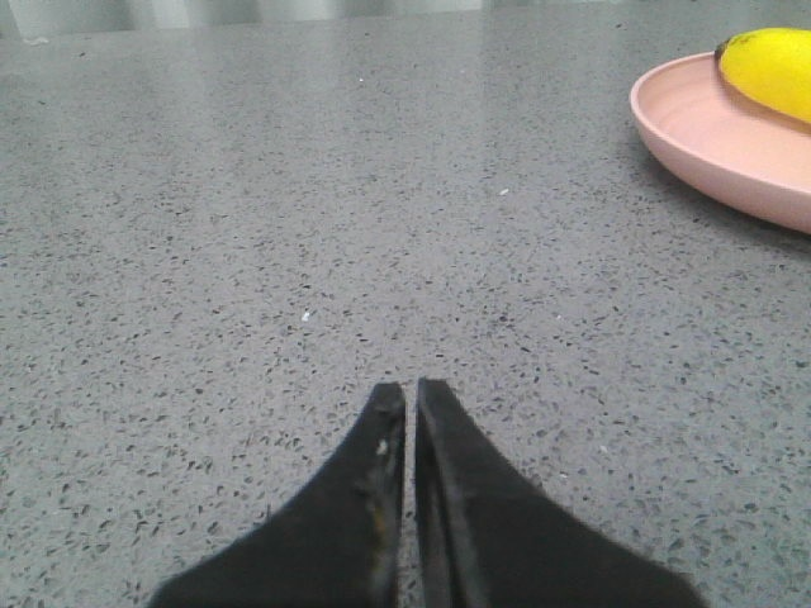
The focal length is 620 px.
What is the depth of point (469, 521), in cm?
6.7
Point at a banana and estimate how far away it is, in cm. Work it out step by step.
Position in the image: (764, 62)
Opposite edges: (762, 29), (762, 104)
Size in pixels = 104 - 29 = 75 px
Physical size: about 3.8 cm
Distance from the camera = focal length * physical size / size in pixels = 620 * 3.8 / 75 = 31.4 cm
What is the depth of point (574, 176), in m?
0.30
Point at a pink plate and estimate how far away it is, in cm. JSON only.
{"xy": [733, 148], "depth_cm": 30.6}
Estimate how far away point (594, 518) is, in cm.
15.4
